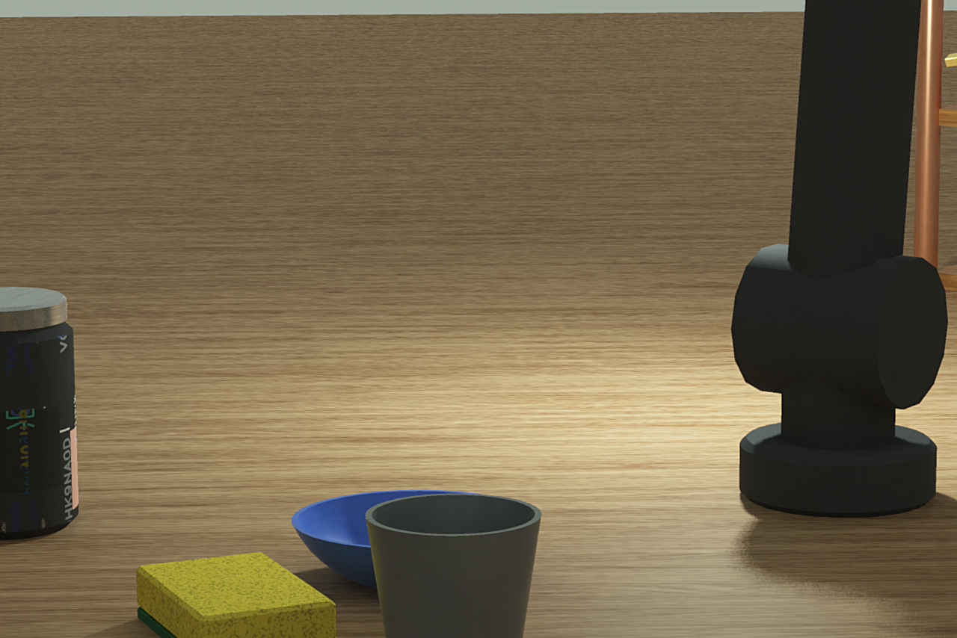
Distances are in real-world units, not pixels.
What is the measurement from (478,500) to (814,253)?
1.231 ft

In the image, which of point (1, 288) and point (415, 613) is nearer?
point (415, 613)

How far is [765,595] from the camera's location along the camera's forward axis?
58.03 inches

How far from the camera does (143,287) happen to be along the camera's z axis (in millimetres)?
2450

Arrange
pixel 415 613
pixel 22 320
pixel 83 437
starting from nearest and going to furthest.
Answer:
pixel 415 613, pixel 22 320, pixel 83 437

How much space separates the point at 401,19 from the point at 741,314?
13.368 feet

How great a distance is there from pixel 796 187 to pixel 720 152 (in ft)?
5.789

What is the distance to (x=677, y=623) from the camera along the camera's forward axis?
4.673ft

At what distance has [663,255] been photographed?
2.615 m

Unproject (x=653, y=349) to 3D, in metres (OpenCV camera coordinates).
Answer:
(0.132, 0.023, 2.157)

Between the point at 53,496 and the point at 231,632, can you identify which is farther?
the point at 53,496

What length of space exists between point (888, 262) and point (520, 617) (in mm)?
428

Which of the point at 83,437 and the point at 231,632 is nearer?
the point at 231,632

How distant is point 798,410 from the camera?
5.444 feet

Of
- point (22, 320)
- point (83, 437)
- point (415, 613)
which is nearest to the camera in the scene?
point (415, 613)

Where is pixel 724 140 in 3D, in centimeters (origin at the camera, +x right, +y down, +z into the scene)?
(30.5, -22.2, 354.6)

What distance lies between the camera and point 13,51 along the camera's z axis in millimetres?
4942

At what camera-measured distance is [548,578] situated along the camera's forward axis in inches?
59.42

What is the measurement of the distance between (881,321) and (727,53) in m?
3.265

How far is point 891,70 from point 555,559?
344 millimetres

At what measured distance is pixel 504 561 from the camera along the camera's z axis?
128.2 centimetres

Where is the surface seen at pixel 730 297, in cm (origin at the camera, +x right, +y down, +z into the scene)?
(21.0, -1.8, 238.6)

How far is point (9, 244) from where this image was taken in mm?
2703
